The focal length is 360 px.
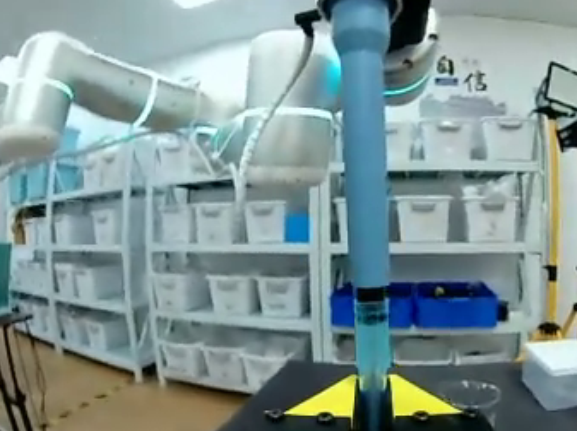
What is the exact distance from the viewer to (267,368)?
1.898 meters

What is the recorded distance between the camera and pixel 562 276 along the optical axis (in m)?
1.797

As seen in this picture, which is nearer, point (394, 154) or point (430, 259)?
point (394, 154)

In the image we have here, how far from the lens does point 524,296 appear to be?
179.6cm

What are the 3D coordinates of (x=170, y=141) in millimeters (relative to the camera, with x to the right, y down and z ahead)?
(-803, -496, 2298)

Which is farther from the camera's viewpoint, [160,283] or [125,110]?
[160,283]

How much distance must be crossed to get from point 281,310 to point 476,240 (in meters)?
1.136

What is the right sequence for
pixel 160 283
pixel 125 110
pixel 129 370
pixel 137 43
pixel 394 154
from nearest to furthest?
pixel 125 110
pixel 394 154
pixel 160 283
pixel 129 370
pixel 137 43

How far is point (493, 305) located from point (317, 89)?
5.114 ft

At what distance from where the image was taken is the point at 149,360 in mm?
2409

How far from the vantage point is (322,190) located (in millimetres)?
1885

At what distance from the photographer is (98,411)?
69.74 inches

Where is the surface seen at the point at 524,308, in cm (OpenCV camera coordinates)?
(139.4, 55.2, 177.1)

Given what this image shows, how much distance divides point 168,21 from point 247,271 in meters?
2.073

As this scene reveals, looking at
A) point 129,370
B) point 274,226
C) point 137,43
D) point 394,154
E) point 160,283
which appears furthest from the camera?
point 137,43

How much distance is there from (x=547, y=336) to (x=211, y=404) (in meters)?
1.916

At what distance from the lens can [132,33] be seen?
2615 mm

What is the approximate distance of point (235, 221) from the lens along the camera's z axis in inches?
84.19

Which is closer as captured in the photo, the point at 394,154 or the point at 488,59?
the point at 394,154

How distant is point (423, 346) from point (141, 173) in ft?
7.456

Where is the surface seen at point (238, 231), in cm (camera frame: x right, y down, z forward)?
(-30.1, 9.3, 216.8)

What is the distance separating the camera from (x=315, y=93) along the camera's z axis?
359 mm

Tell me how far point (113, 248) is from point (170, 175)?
2.211 feet
